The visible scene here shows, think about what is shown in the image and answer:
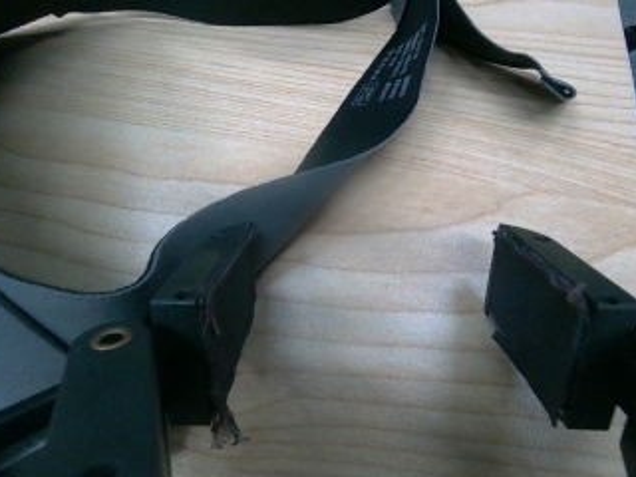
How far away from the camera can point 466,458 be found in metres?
0.09

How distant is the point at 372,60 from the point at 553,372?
0.12 m

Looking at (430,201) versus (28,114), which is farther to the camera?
(28,114)

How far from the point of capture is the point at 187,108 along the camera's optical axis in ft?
0.47

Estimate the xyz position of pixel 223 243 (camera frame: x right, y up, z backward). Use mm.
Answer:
(-19, -1, -86)

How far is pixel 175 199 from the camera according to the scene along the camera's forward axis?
12.6 centimetres

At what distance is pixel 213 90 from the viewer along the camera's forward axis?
148 millimetres

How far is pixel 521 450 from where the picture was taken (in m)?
0.09

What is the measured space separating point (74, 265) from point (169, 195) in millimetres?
31

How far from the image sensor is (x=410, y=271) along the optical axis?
4.43 inches

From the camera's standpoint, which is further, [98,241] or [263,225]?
[98,241]

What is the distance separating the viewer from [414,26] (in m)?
0.14

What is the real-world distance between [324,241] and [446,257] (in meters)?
0.03

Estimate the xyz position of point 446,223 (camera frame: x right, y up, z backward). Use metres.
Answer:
(0.036, 0.004, -0.119)

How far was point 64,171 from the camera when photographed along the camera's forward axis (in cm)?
13.1

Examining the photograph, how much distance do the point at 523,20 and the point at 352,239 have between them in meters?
0.12

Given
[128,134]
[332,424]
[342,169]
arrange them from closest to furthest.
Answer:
[332,424] → [342,169] → [128,134]

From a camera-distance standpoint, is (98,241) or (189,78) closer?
(98,241)

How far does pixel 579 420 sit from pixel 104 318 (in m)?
0.09

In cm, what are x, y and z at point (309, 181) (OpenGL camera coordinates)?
(-0.2, 1.3, -9.6)

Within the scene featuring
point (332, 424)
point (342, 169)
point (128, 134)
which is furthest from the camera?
point (128, 134)

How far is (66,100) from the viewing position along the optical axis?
147 mm

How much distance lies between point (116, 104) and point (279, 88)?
54 millimetres
